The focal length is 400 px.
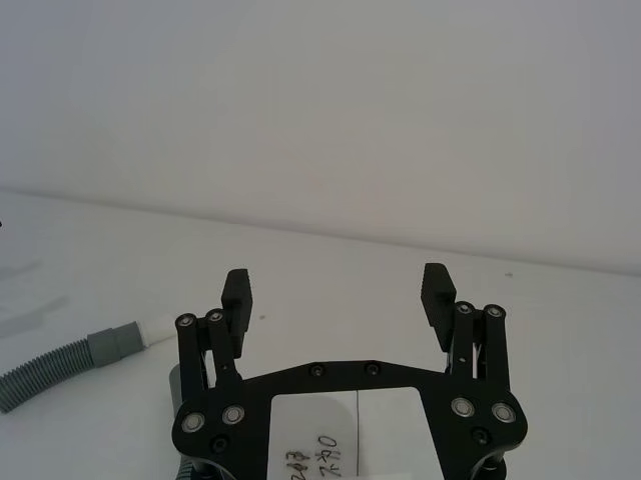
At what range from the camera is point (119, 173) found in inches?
20.57

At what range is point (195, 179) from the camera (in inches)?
19.92

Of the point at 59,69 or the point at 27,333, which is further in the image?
the point at 59,69

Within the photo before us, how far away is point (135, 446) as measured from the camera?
25.4 cm

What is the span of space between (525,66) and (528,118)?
50mm

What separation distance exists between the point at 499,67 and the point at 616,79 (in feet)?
0.33

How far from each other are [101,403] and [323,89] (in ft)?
1.14

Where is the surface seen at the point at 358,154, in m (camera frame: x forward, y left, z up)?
(0.444, -0.040, 0.097)

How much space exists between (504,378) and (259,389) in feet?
0.25

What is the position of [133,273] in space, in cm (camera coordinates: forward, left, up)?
(39.4, 19.0, -3.4)

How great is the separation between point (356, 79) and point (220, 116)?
0.16m

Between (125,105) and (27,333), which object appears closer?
(27,333)

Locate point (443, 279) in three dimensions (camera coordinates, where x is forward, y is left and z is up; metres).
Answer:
(0.162, -0.050, -0.016)

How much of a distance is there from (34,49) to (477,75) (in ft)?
1.60

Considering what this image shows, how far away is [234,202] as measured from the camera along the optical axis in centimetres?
51.2

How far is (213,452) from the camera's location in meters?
0.10

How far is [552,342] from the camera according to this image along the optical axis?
0.35 metres

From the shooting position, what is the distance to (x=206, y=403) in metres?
0.11

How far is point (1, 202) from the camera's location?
1.637 feet

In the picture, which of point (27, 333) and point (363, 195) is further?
point (363, 195)

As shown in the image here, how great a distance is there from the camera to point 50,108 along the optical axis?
1.581 ft
